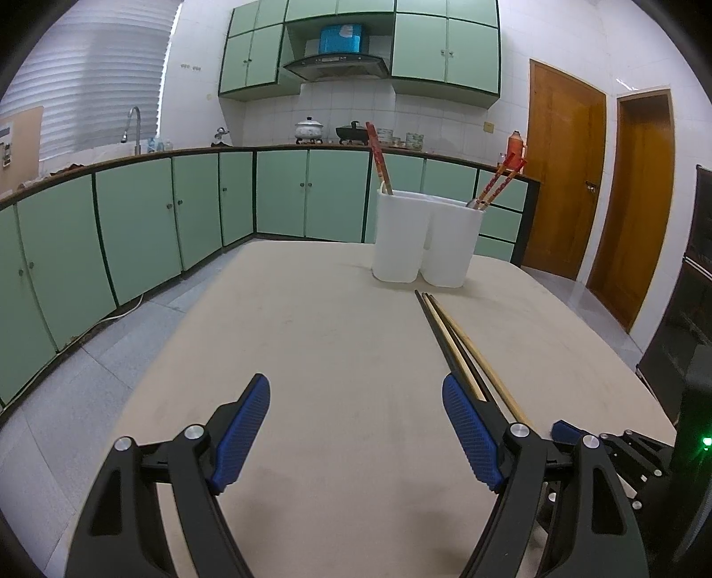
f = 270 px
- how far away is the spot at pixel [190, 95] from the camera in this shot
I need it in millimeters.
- It's roughly 1416 mm from the lens.
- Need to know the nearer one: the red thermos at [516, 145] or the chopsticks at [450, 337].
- That's the chopsticks.
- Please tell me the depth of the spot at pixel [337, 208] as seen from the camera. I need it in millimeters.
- 1902 mm or so.
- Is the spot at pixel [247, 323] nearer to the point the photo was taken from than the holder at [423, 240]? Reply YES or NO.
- YES
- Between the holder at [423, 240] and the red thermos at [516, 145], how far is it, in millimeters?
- About 1888 mm apart.
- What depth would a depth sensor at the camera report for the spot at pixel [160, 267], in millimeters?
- About 1216 mm from the camera.
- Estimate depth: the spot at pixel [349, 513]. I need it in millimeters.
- 119 mm, roughly.
